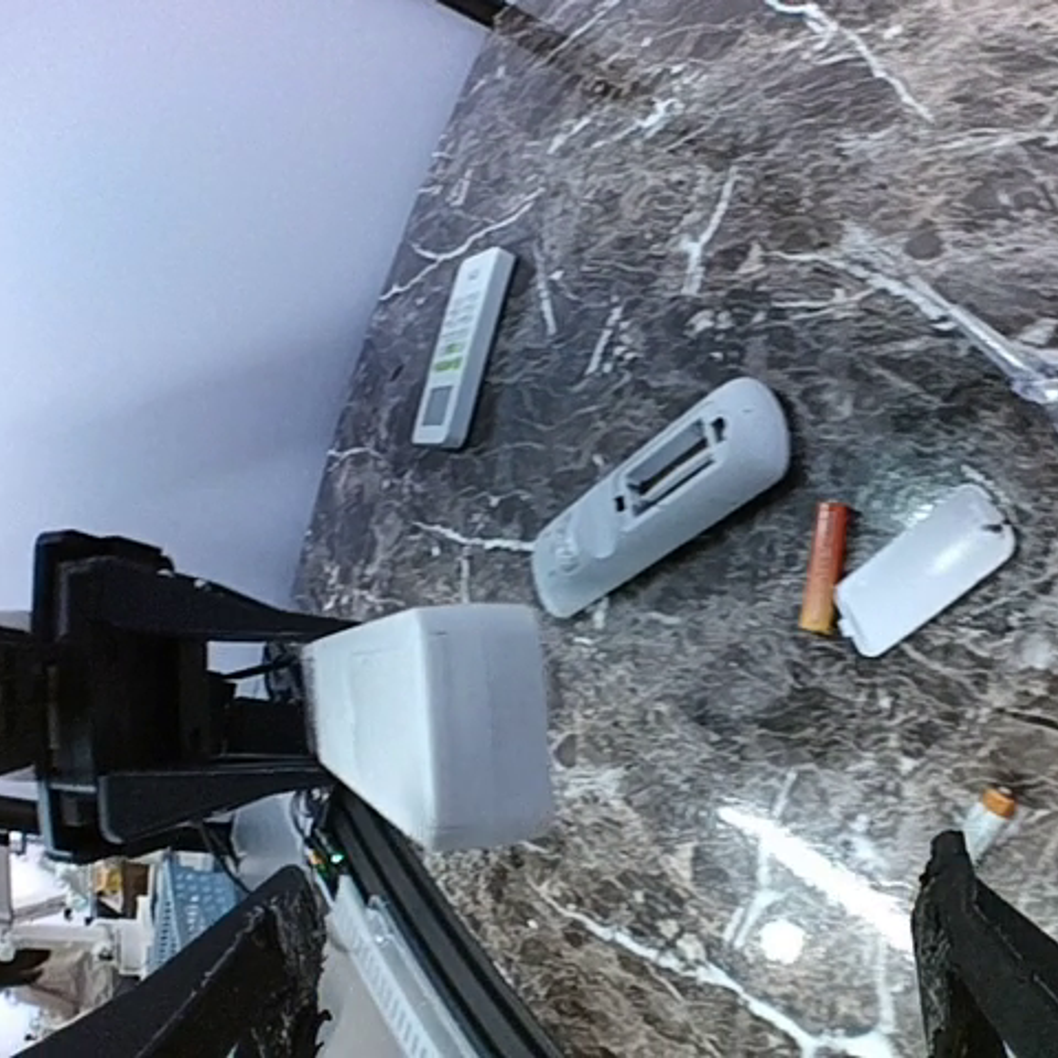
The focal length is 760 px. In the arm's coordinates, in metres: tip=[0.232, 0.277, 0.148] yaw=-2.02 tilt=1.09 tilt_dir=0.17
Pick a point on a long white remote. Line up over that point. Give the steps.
Long white remote: at (481, 287)
Where the gripper would land: (983, 836)
Error right in the picture ≈ -0.269 m
Error up in the picture ≈ 0.334 m
Picture right, in the arm's axes = (cos(yaw), sin(yaw)) = (cos(-2.02), sin(-2.02)) = (-0.434, -0.901)
Picture up, in the arm's axes = (-sin(yaw), cos(yaw)) = (0.901, -0.434)
Move = error right × picture right + error up × picture up = -0.269 × (-0.434, -0.901) + 0.334 × (0.901, -0.434) = (0.418, 0.097) m
Goal = tip + move = (0.232, 0.277) + (0.418, 0.097) = (0.650, 0.374) m
Distance to move = √(0.418² + 0.097²) = 0.429 m
Lined up already (within 0.02 m)? 0.429 ≥ 0.02, so no
